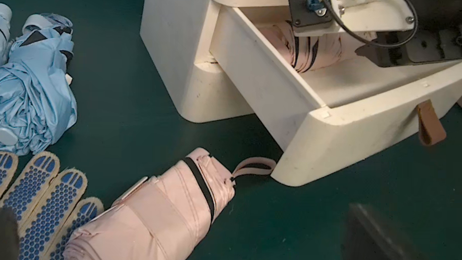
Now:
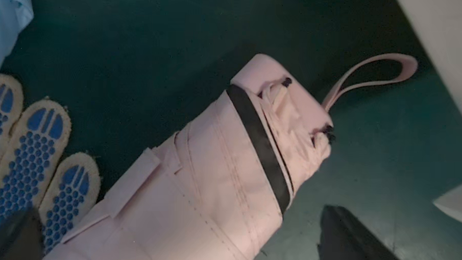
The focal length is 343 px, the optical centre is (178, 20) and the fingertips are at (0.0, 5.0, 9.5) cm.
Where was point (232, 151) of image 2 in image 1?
[184, 178]
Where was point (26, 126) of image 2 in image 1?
[60, 180]
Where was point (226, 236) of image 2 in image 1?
[184, 218]
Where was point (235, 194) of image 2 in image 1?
[186, 198]
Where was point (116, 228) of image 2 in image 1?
[125, 205]
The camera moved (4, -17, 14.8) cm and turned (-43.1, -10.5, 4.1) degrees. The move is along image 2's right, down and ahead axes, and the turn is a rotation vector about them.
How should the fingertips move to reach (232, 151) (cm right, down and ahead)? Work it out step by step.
Same point in image 1: (184, 178)
Lens distortion: small
Corrected for the turn = (184, 178) rotated by (43.1, 10.5, -4.1) degrees = (251, -97)
Disparity in y = -97 - 151 = -248 px
Pixels from centre = -97 - 20 = -117 px
Depth = (focal length * move down - pixels from centre * move ahead) / disparity = (343 * (-17) - (-117) * 14.8) / (-248) = (-5831 - (-1731.6)) / (-248) = -4099.4 / (-248) = 16.5 cm
Right of the camera ≈ 2.6 cm
Down from the camera ≈ 5.9 cm
From the fingertips = (right, down, depth) - fingertips = (2.6, 5.9, 16.5) - (0.0, 5.0, 9.5) = (2.6, 0.9, 7.0) cm
Would closing now pinch that exact spot? no
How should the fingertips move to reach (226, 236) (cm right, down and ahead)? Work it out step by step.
Same point in image 1: (184, 218)
Lens distortion: small
Corrected for the turn = (184, 218) rotated by (43.1, 10.5, -4.1) degrees = (250, -62)
Disparity in y = -62 - 236 = -298 px
Pixels from centre = -62 - 20 = -82 px
Depth = (focal length * move down - pixels from centre * move ahead) / disparity = (343 * (-17) - (-82) * 14.8) / (-298) = (-5831 - (-1213.6)) / (-298) = -4617.4 / (-298) = 15.5 cm
Right of the camera ≈ 2.2 cm
Down from the camera ≈ 9.1 cm
From the fingertips = (right, down, depth) - fingertips = (2.2, 9.1, 15.5) - (0.0, 5.0, 9.5) = (2.2, 4.1, 6.0) cm
Would closing now pinch that exact spot? no
